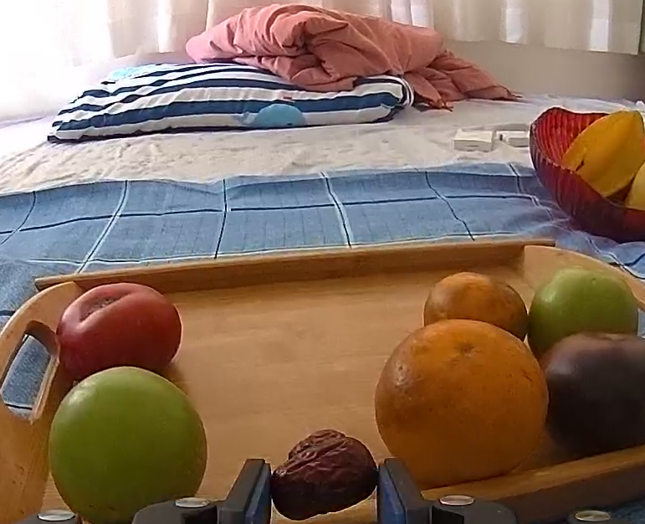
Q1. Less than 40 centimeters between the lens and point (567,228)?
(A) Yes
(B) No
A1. (B) No

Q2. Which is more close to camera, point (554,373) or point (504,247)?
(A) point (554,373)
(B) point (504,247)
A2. (A) point (554,373)

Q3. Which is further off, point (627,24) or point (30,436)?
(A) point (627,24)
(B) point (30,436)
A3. (A) point (627,24)

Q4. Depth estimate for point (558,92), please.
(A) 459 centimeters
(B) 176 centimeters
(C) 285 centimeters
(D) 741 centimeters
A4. (B) 176 centimeters

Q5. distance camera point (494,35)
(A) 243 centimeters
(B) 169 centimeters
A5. (B) 169 centimeters

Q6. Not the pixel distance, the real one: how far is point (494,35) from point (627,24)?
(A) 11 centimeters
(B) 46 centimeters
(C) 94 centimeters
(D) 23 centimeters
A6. (B) 46 centimeters

